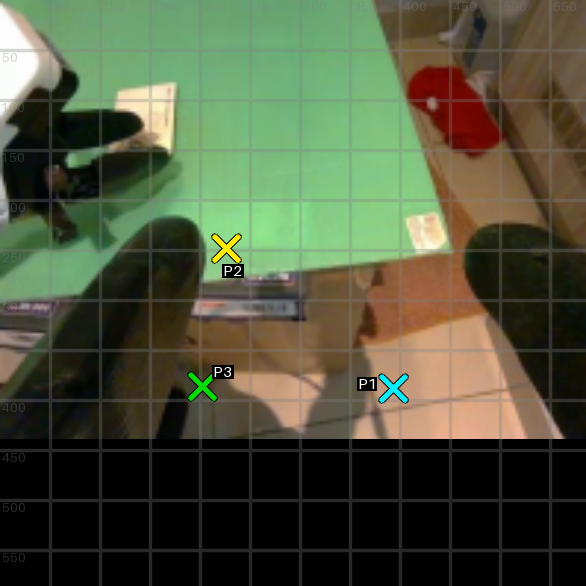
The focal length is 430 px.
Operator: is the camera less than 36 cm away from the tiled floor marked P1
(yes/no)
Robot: no
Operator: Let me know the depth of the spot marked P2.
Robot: The spot marked P2 has a depth from the camera of 29.3 cm.
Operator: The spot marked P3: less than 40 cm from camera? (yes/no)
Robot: no
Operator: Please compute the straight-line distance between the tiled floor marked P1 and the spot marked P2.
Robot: The actual distance between the tiled floor marked P1 and the spot marked P2 is close to 61.7 cm.
